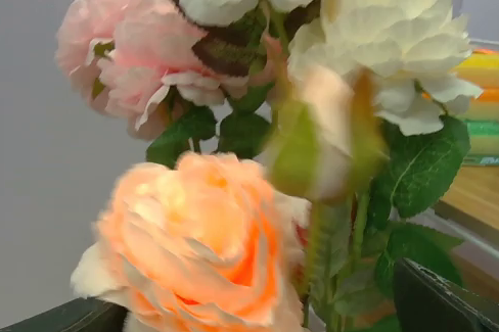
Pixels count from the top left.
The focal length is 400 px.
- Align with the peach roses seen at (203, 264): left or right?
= left
